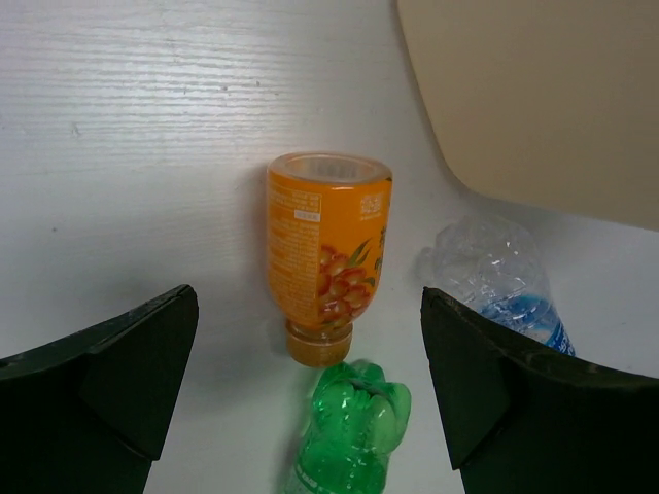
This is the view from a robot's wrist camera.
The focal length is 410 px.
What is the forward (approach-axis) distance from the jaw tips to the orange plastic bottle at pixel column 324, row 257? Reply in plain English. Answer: Along the tool axis, the orange plastic bottle at pixel column 324, row 257 sits beyond the tool tip by 3.7 centimeters.
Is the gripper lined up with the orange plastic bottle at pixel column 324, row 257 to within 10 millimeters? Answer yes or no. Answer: no
